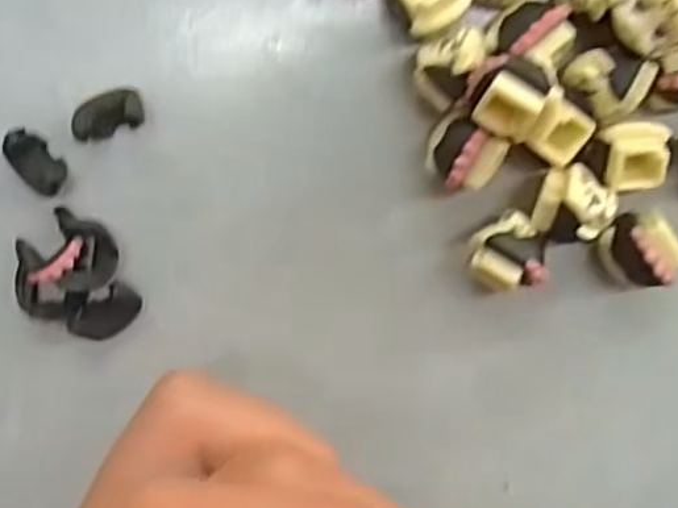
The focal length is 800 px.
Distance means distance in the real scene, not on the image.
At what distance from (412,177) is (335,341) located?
0.134 feet

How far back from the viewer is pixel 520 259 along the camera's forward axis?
0.164 metres

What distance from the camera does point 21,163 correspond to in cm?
17.1

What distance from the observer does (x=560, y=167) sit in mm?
168

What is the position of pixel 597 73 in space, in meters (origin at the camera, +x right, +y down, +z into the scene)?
(0.052, -0.036, 0.160)

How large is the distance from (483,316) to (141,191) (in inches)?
3.22

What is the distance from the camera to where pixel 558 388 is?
0.607ft

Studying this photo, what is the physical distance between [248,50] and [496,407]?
9.8 centimetres

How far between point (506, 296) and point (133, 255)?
84 millimetres

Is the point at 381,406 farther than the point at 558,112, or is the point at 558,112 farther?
the point at 381,406

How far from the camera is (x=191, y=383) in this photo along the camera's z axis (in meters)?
0.128

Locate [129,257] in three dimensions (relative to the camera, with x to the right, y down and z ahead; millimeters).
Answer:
(-47, 1, 178)

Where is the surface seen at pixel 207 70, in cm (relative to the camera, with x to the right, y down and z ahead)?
(-2.9, -4.0, 17.1)

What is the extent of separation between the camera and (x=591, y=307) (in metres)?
0.182

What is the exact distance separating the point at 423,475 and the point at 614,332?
2.14 inches

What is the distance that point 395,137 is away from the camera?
0.575ft

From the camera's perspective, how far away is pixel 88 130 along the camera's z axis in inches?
6.53

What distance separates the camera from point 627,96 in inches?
6.37

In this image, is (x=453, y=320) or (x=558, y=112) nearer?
(x=558, y=112)

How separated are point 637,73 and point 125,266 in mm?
116

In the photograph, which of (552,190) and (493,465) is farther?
(493,465)
